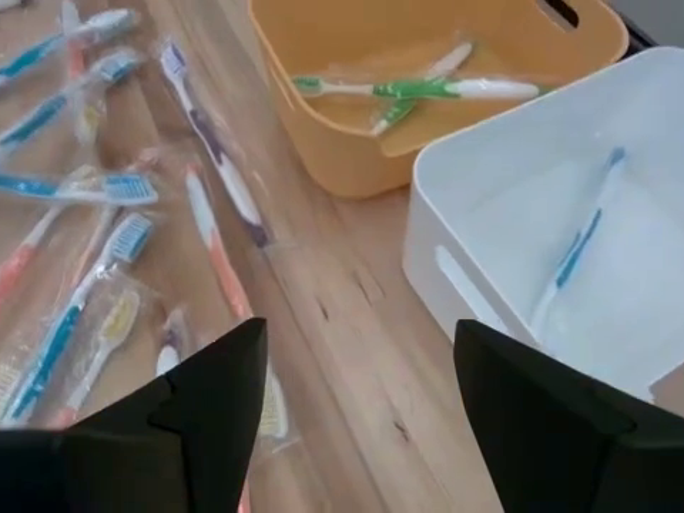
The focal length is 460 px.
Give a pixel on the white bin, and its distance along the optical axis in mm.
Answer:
(603, 257), 287 mm

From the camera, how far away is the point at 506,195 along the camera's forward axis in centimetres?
30.1

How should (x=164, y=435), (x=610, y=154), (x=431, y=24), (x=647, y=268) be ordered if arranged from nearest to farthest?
1. (x=164, y=435)
2. (x=647, y=268)
3. (x=610, y=154)
4. (x=431, y=24)

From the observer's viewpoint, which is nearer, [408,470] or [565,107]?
[408,470]

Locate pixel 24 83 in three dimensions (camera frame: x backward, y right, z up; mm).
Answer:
(-331, -237, 129)

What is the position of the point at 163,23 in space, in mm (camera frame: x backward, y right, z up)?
(-376, -149, 194)

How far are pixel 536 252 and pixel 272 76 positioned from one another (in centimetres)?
18.9

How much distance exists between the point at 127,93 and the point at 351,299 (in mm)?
229

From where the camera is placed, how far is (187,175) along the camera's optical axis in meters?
0.301

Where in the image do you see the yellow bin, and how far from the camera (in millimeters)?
(433, 71), 349 millimeters

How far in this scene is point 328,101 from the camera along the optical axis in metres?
0.334

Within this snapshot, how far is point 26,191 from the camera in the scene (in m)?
0.268

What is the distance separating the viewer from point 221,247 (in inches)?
10.70

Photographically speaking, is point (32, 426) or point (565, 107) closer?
point (32, 426)

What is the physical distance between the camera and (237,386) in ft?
0.260

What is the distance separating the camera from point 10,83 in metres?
0.329

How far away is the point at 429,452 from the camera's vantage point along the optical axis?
23.1 centimetres

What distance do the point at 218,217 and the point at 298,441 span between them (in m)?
0.142

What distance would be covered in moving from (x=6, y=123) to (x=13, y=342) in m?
0.170
